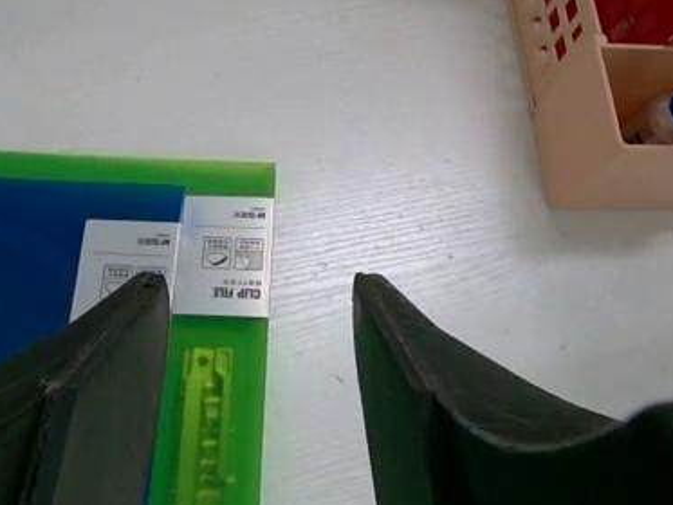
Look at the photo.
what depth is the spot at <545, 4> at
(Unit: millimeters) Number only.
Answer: 450
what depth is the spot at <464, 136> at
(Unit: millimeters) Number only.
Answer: 457
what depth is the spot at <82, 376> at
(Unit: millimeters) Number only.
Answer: 89
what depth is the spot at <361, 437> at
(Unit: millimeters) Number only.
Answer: 389
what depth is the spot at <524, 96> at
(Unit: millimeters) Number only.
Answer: 474
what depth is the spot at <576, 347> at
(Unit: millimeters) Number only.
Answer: 425
